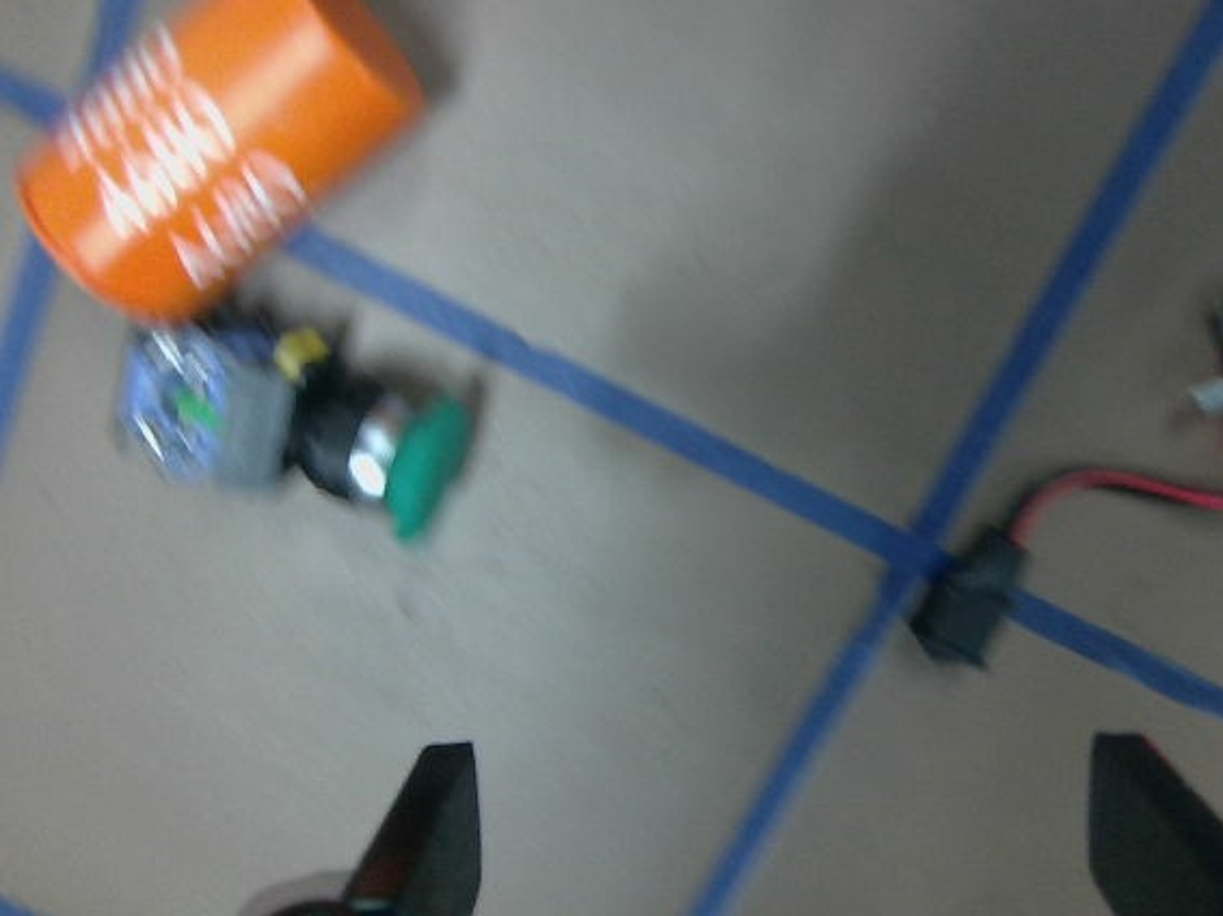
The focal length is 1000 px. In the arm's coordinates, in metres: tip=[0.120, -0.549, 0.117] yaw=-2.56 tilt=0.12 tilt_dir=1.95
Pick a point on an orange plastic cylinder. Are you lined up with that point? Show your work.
Orange plastic cylinder: pixel (251, 104)
Going straight down, the gripper lands at: (754, 500)
Offset right in the picture ≈ -0.115 m
Offset up in the picture ≈ 0.109 m
Picture right, in the arm's axes = (cos(yaw), sin(yaw)) = (cos(-2.56), sin(-2.56)) = (-0.836, -0.549)
Picture up, in the arm's axes = (-sin(yaw), cos(yaw)) = (0.549, -0.836)
Move = offset right × picture right + offset up × picture up = -0.115 × (-0.836, -0.549) + 0.109 × (0.549, -0.836) = (0.156, -0.028) m
Goal = tip + move = (0.120, -0.549) + (0.156, -0.028) = (0.276, -0.577) m
Length of the move = √(0.156² + (-0.028)²) = 0.158 m
Lined up (within 0.02 m)? 0.158 ≥ 0.02, so no
